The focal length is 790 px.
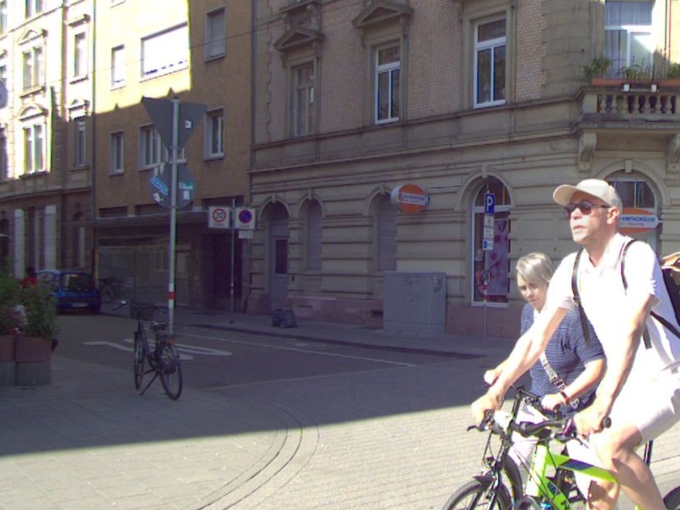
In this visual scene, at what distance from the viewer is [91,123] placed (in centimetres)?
3399

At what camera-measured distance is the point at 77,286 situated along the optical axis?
27.3m

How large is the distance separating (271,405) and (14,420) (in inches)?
108

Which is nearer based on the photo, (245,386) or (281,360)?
(245,386)

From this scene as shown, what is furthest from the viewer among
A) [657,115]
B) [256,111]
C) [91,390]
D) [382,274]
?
[256,111]

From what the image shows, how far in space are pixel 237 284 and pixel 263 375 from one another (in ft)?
48.9

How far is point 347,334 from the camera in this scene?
19.3 metres

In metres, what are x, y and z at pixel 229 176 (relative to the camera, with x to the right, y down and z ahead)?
(-3.54, -2.46, 26.67)

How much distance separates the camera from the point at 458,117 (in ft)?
63.4

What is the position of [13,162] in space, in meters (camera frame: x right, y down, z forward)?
(-15.08, -4.12, 39.58)

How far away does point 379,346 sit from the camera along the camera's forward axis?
17.8m

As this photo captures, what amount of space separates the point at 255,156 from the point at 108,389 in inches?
620

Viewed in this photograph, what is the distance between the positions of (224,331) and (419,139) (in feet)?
22.8

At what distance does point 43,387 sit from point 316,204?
14115 mm

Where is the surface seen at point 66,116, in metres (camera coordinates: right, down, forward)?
(-11.47, -5.65, 35.71)

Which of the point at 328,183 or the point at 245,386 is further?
the point at 328,183

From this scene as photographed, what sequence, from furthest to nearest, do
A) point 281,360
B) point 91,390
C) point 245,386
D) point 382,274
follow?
point 382,274 > point 281,360 > point 245,386 > point 91,390

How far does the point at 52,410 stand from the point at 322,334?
35.9 ft

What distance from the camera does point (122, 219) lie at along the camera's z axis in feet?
95.5

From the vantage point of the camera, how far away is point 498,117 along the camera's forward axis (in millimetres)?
18364

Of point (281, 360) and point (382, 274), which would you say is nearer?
point (281, 360)

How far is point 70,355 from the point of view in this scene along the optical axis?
15628mm

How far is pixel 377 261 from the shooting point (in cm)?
2177
